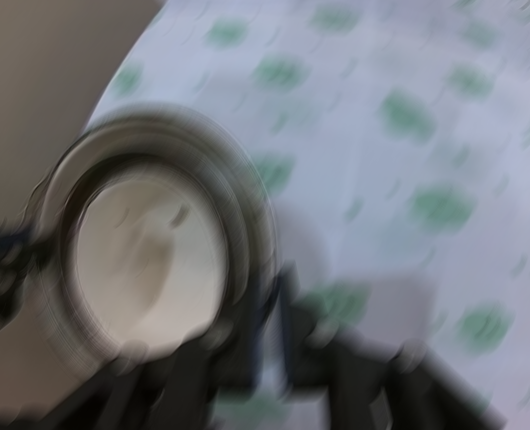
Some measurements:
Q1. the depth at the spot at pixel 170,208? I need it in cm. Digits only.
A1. 16.6

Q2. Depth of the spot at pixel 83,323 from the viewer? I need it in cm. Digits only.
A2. 14.3

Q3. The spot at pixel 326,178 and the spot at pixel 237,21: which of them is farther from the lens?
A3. spot at pixel 237,21

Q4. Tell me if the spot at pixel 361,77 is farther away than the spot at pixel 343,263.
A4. Yes

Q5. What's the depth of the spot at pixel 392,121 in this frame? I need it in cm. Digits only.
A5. 27.3

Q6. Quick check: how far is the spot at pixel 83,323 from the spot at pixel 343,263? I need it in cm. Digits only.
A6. 21.5

